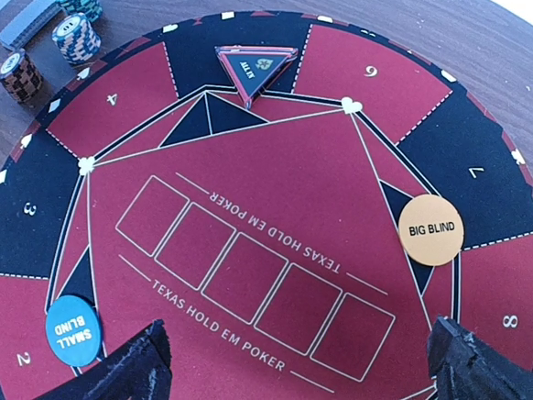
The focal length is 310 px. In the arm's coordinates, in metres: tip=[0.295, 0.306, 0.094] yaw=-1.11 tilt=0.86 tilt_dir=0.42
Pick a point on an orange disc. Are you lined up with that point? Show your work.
Orange disc: pixel (431, 228)
Going straight down, the gripper lands at: (296, 332)
Offset right in the picture ~ 0.089 m
Offset up in the picture ~ 0.060 m
Picture right, in the arm's axes = (cos(yaw), sin(yaw)) = (cos(-1.11), sin(-1.11)) = (0.445, -0.896)
Picture up, in the arm's axes = (-sin(yaw), cos(yaw)) = (0.896, 0.445)
Move = offset right * picture right + offset up * picture up = 0.089 * (0.445, -0.896) + 0.060 * (0.896, 0.445) = (0.093, -0.053) m
Target = tip + move = (0.295, 0.306) + (0.093, -0.053) = (0.388, 0.253) m
Length of the move = sqrt(0.093**2 + (-0.053)**2) = 0.107 m
Lined up (within 0.02 m)? 0.107 >= 0.02, so no
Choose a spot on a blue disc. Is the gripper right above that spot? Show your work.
Blue disc: pixel (71, 329)
Going straight down, the gripper lands at: (296, 332)
Offset right in the picture ~ -0.148 m
Offset up in the picture ~ -0.013 m
Picture right, in the arm's axes = (cos(yaw), sin(yaw)) = (cos(-1.11), sin(-1.11)) = (0.445, -0.896)
Picture up, in the arm's axes = (-sin(yaw), cos(yaw)) = (0.896, 0.445)
Move = offset right * picture right + offset up * picture up = -0.148 * (0.445, -0.896) + (-0.013) * (0.896, 0.445) = (-0.078, 0.127) m
Target = tip + move = (0.295, 0.306) + (-0.078, 0.127) = (0.217, 0.433) m
Length of the move = sqrt((-0.078)**2 + 0.127**2) = 0.149 m
Lined up (within 0.02 m)? 0.149 >= 0.02, so no
